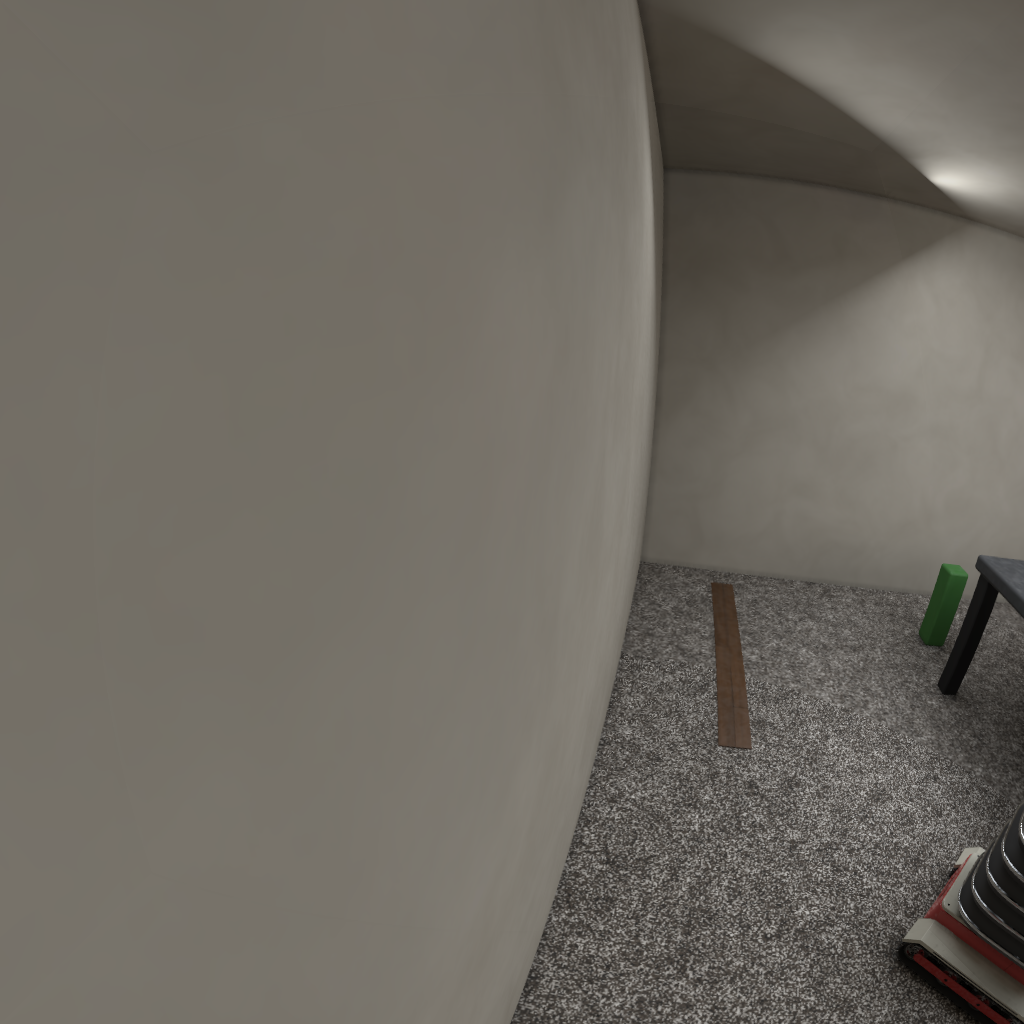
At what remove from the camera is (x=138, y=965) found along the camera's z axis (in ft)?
0.27

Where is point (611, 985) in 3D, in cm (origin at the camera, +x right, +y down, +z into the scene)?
(27.5, 130.8, 104.5)

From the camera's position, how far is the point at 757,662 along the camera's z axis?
250.3 cm

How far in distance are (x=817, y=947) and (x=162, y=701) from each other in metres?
1.88

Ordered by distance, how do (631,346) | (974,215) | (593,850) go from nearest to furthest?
(631,346) → (593,850) → (974,215)

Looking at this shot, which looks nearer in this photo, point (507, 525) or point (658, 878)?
point (507, 525)

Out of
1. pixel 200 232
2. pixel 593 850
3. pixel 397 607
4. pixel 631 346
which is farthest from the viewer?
pixel 593 850

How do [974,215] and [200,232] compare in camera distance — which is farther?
[974,215]

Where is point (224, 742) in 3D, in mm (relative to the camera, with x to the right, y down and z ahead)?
(-82, 66, 128)

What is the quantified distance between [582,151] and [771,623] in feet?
9.75

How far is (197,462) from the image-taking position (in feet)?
0.38

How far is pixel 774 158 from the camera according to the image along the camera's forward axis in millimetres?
2225

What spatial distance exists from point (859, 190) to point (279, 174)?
3673 mm

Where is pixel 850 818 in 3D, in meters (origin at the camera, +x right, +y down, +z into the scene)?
(1.278, 1.157, 1.495)

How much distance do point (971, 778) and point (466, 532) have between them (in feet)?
8.63

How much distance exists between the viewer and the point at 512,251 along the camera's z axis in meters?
0.32

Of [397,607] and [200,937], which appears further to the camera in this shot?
[397,607]

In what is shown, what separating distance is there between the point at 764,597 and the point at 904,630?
0.99 meters

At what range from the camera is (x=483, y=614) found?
13.75 inches

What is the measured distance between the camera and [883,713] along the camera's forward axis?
2.01 meters

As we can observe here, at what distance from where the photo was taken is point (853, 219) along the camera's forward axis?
2.48 metres

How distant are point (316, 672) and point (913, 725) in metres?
2.80

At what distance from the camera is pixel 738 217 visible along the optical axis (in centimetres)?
272.3
